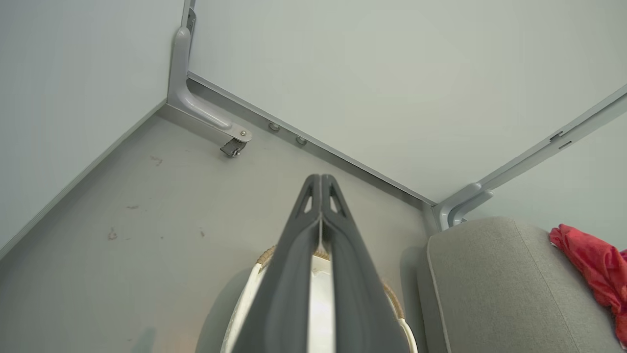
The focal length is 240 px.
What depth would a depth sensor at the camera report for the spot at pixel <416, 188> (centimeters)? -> 85.1 centimeters
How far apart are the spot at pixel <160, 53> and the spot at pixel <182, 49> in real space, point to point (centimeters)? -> 4.8 centimeters
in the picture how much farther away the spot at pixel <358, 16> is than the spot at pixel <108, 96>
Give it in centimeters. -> 16.1 centimeters
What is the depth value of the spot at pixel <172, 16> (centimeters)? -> 40.1 centimeters
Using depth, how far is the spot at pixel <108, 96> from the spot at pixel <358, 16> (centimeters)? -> 49.0 centimeters
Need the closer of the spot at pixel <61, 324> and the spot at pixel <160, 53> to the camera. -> the spot at pixel <61, 324>
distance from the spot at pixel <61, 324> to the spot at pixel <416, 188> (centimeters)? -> 92.5 centimeters
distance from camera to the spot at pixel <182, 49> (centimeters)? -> 45.9 centimeters
